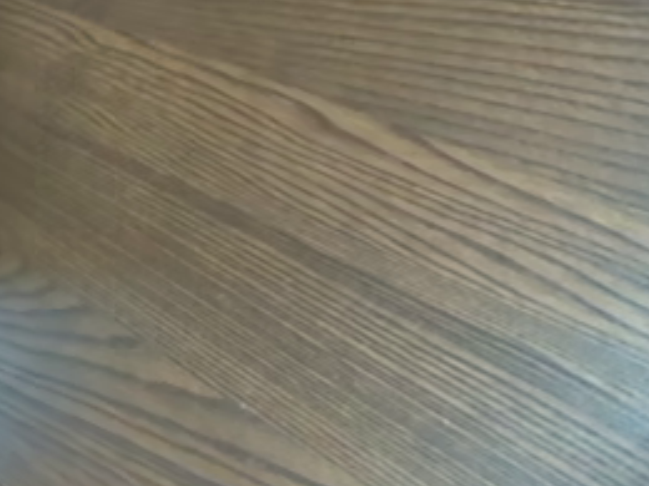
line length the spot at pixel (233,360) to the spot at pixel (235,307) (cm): 2.7
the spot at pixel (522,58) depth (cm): 37.4
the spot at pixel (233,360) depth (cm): 43.0
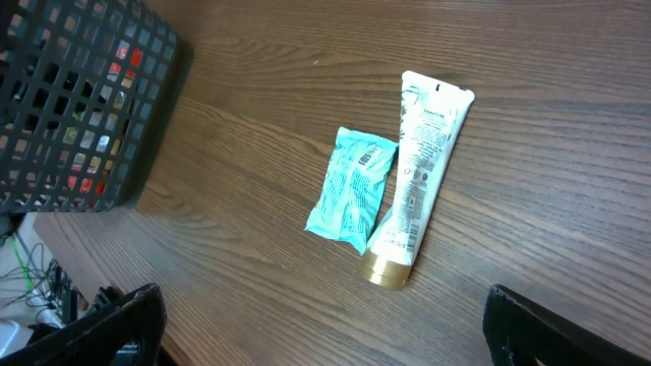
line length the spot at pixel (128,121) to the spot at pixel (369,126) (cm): 40.0
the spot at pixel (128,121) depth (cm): 53.5
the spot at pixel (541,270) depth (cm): 28.0
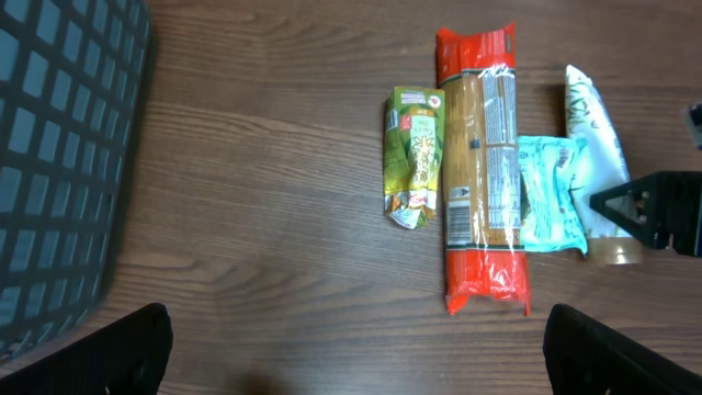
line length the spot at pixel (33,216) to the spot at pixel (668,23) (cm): 67.4
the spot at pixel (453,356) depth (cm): 37.0
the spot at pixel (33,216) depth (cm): 22.9
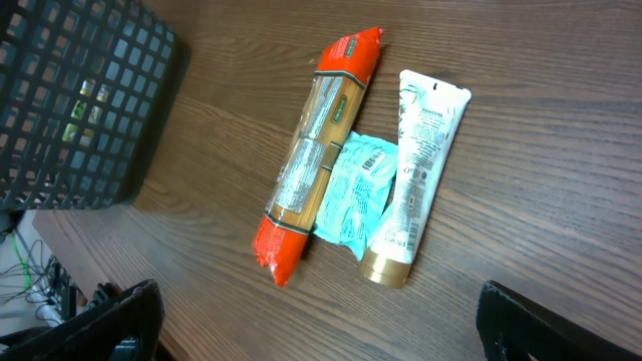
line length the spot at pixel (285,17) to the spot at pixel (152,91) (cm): 25.6
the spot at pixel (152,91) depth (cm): 55.0
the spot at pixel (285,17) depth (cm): 50.1
